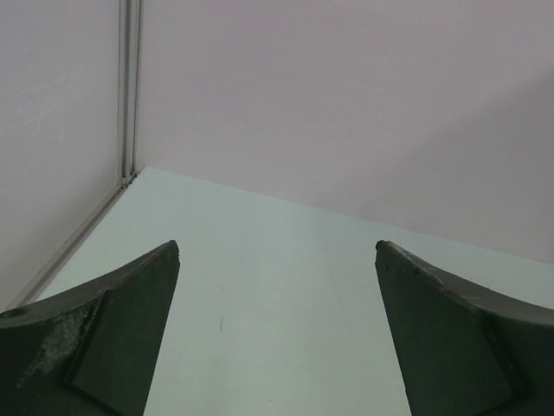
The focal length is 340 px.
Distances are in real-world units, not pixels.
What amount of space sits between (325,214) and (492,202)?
1.329 feet

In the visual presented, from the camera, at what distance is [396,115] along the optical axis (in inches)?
27.68

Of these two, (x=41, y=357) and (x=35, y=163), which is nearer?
(x=41, y=357)

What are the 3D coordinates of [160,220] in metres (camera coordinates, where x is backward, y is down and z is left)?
(-0.634, 0.019, 0.225)

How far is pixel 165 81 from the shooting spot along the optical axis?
2.226 feet

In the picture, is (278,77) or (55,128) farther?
(278,77)

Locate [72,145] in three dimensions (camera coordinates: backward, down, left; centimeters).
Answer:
(-54.1, -10.6, 33.6)

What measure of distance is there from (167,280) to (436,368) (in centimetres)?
9.9

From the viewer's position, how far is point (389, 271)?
5.31 inches

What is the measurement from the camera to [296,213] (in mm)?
783

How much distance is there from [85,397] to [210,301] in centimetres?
44.5

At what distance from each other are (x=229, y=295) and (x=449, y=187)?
57.7cm

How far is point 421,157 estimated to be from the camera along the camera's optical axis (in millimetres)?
751

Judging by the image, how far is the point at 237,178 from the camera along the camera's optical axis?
0.792 metres

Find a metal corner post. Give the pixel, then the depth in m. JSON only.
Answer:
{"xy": [128, 86], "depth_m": 0.672}

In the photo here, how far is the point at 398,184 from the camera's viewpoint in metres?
0.789

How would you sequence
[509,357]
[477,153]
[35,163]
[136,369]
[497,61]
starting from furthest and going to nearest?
[477,153] > [497,61] > [35,163] > [136,369] > [509,357]

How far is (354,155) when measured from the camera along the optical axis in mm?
754
